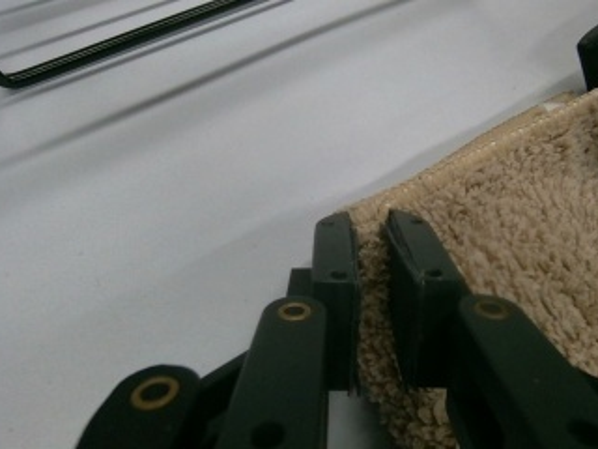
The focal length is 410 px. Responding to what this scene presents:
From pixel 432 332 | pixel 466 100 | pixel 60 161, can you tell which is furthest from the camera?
pixel 466 100

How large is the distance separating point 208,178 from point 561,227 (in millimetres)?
97

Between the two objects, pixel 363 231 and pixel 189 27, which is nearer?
pixel 363 231

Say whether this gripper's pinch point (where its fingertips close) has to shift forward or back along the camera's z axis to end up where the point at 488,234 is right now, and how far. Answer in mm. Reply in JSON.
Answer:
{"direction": "back", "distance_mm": 18}

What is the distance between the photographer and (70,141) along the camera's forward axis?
0.411ft

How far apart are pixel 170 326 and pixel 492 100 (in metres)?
0.132

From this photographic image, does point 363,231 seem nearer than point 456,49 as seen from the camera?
Yes

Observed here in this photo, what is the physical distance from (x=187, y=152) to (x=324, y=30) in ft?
0.234

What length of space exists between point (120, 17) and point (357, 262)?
0.125 metres

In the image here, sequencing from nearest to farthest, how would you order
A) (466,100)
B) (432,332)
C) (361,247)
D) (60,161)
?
(432,332) < (361,247) < (60,161) < (466,100)

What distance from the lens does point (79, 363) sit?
3.98 inches

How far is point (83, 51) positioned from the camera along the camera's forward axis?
136 mm

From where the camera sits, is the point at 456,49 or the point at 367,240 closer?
the point at 367,240

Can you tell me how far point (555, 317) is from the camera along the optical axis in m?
0.087

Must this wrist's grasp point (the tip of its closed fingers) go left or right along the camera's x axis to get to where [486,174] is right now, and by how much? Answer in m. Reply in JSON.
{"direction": "right", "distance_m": 0.030}

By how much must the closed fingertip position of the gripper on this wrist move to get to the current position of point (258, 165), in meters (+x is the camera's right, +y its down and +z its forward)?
(-0.030, -0.026, 0.014)

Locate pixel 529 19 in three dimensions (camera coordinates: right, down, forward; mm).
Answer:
(98, -87, 164)

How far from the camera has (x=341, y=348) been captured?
0.071 metres

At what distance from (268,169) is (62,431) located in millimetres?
83

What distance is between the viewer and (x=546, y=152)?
3.99 inches

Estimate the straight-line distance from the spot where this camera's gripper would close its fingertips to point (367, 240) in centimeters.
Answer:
2.0

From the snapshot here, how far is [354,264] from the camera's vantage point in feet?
0.250

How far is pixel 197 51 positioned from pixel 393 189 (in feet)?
0.293

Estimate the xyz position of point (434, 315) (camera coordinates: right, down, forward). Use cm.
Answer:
(2.3, 1.6, 6.8)

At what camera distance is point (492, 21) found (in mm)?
162

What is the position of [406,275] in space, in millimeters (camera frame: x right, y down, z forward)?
(20, 10, 74)

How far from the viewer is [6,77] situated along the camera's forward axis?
0.127 m
